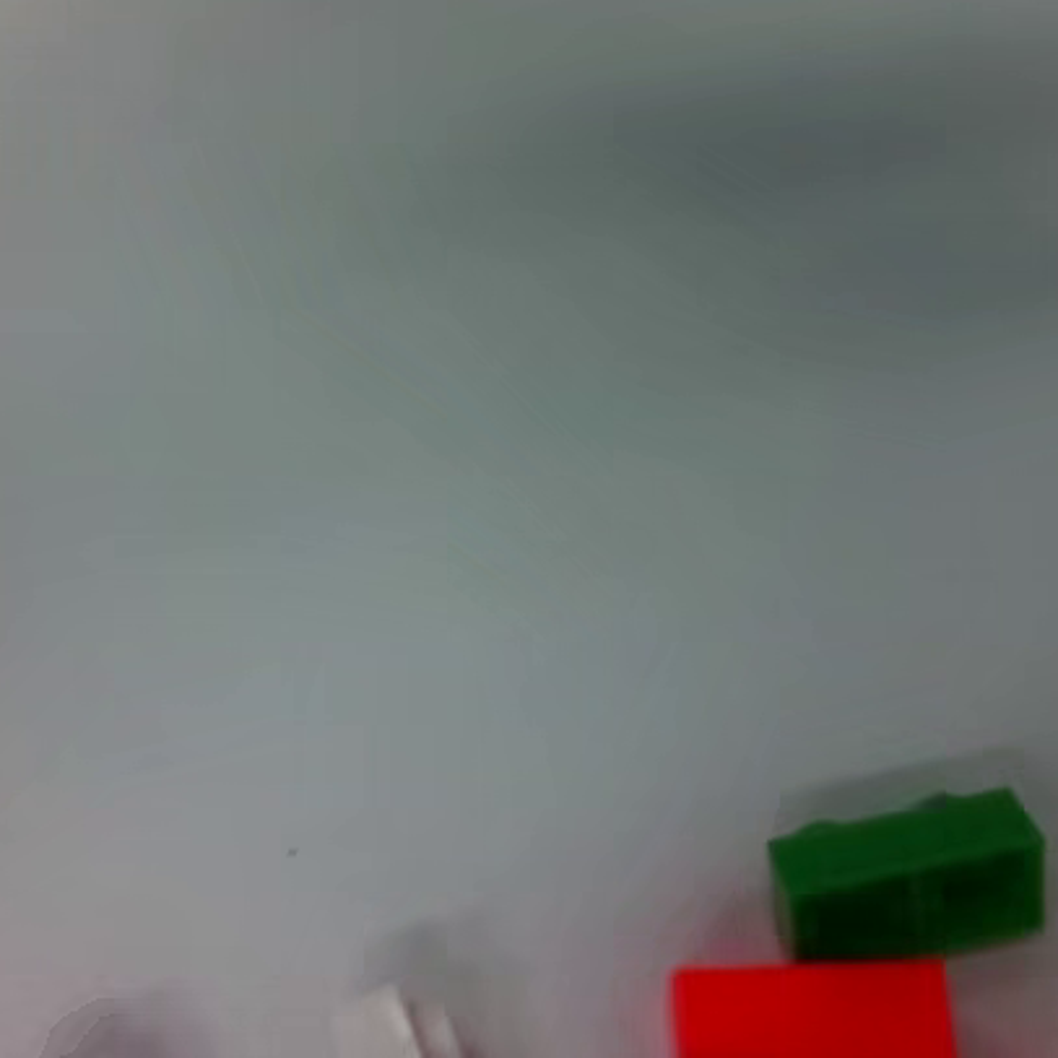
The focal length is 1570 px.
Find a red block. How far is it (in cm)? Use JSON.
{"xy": [812, 1015], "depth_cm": 18.1}
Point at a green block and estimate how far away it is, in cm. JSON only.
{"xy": [908, 872], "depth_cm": 18.7}
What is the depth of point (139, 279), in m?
0.247
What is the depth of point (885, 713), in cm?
21.0
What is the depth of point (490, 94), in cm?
25.7
